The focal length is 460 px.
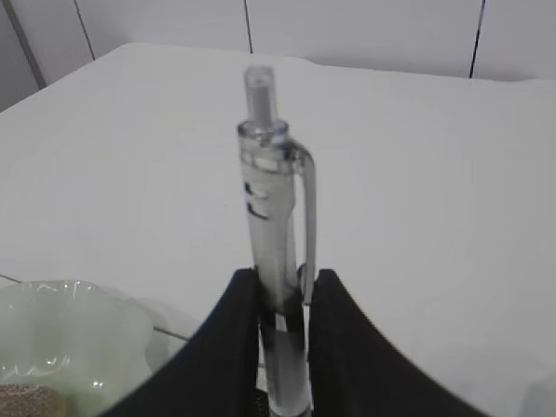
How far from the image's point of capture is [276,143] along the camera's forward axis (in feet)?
0.321

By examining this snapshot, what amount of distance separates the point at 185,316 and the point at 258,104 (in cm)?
34.5

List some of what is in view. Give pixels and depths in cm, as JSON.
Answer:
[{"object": "pen", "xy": [270, 214], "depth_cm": 10.5}]

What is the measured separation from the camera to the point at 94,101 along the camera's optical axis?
2.563 ft

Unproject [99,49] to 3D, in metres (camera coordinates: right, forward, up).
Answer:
(-0.406, 1.038, 0.361)

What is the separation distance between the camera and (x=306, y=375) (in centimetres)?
12.7

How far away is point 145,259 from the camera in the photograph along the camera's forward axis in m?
0.471

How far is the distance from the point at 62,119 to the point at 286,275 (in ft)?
2.407

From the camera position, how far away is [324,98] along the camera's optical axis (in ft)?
2.362

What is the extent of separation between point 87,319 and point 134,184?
0.240 metres

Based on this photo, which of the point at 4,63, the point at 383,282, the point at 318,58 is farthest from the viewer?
the point at 4,63

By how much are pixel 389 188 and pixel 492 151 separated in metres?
0.152

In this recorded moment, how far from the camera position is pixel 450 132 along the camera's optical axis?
1.994ft

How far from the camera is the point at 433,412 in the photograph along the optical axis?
0.206 ft

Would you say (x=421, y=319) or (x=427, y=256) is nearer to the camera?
(x=421, y=319)

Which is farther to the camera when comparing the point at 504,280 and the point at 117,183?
the point at 117,183

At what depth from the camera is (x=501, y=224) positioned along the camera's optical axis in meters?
0.465

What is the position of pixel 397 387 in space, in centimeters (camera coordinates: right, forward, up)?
(1.8, 7.0, -2.7)
